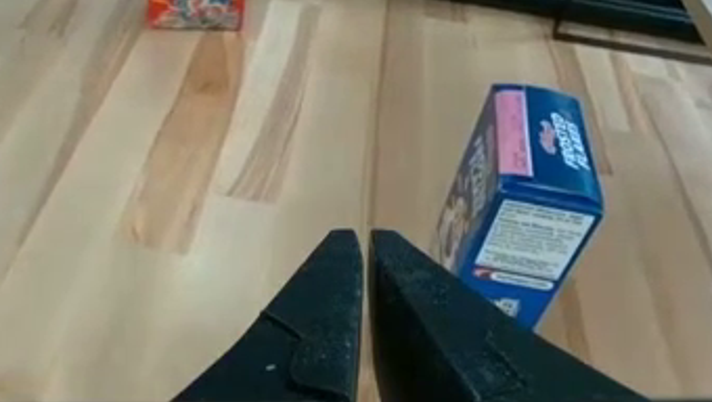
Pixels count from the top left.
Q: Work out how far the spot at pixel (x=396, y=40) is from the spot at pixel (x=503, y=342). Answer in cm. Leave out the unit.
A: 50.3
Q: Camera-to-spot at pixel (x=403, y=91) range? Answer in cm. Leave out the unit.
A: 50.5
Q: need distance the spot at pixel (x=290, y=258) to the spot at pixel (x=505, y=319)
Answer in cm. Leave out the unit.
A: 30.8
Q: From the camera, how far is the spot at pixel (x=503, y=342)? Answer in cm. Leave out the unit.
A: 7.1
Q: Taking depth into account, what's the distance between the spot at pixel (x=461, y=124) and the spot at pixel (x=403, y=91)? Answer in cm. Leave out the unit.
A: 5.2
Q: the depth at the spot at pixel (x=505, y=319)? Answer in cm. Leave out the unit.
A: 7.7
Q: Give me the depth of the spot at pixel (x=396, y=40). Answer in cm. Leave out the unit.
A: 55.2
